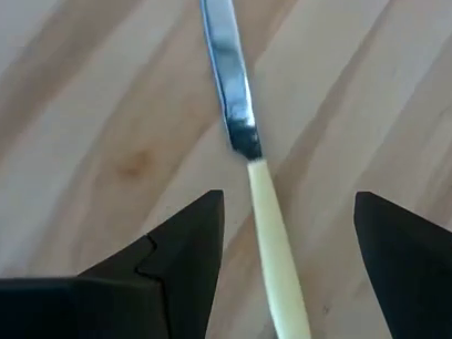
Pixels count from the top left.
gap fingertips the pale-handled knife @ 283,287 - 112 mm
